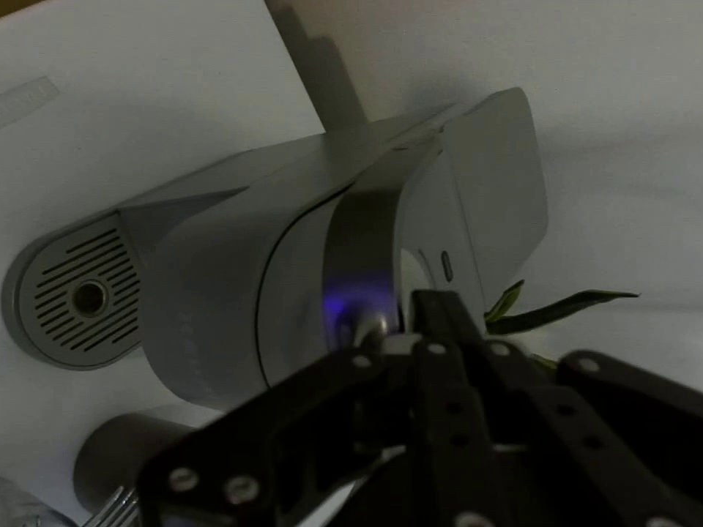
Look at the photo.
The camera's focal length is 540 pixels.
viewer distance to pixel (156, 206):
392 millimetres.
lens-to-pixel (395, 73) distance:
780 millimetres.
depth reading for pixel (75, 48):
426 millimetres.
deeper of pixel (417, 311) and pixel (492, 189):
Pixel (492, 189).
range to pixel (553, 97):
677 millimetres.
